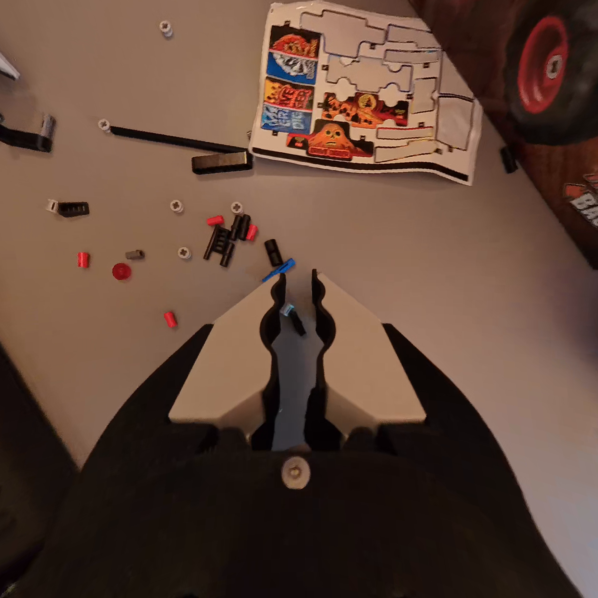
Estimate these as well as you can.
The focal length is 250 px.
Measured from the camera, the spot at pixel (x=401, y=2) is 16.4 centimeters away.
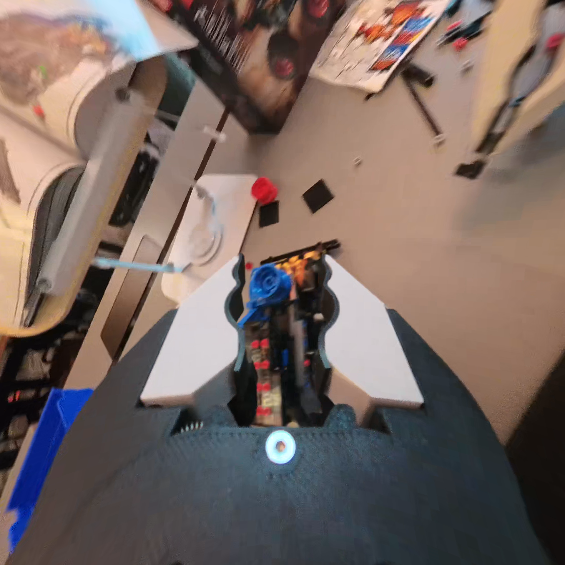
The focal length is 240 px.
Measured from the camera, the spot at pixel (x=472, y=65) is 22.3 centimeters away.
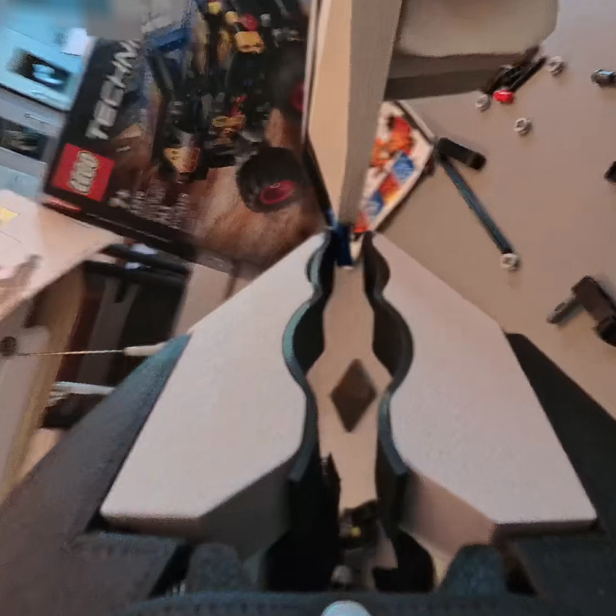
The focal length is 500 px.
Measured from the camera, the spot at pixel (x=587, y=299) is 18.1 centimeters away.
